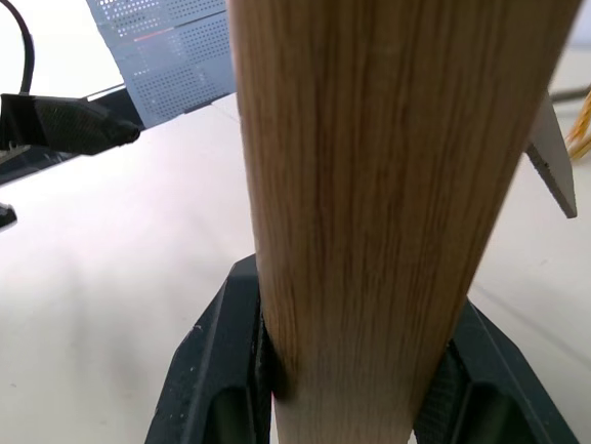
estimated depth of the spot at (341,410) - 70 mm
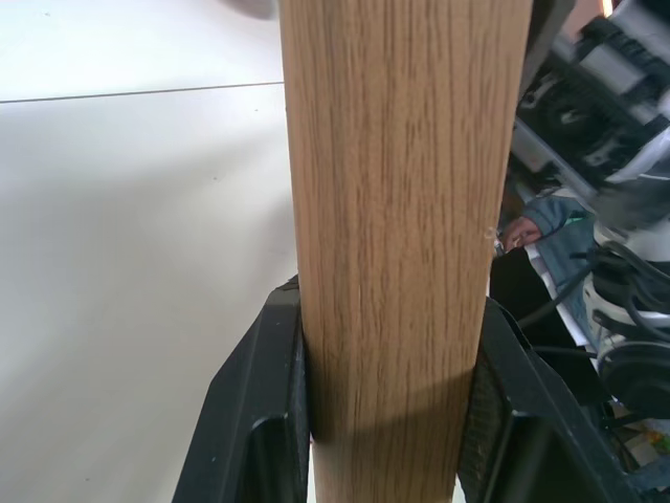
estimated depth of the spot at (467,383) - 69 mm
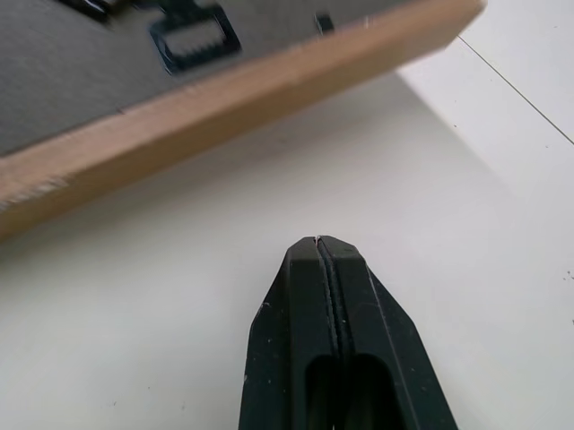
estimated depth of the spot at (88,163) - 86 mm
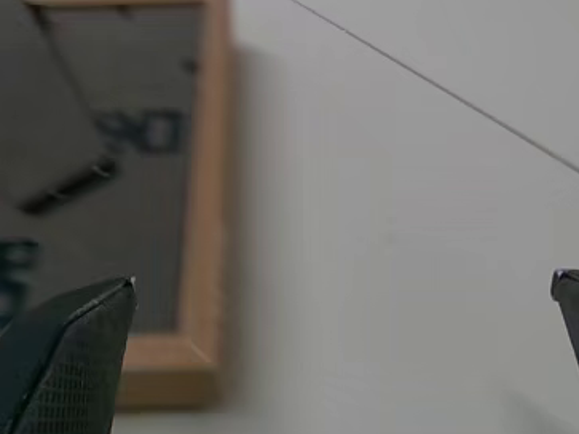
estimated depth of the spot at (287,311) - 184 mm
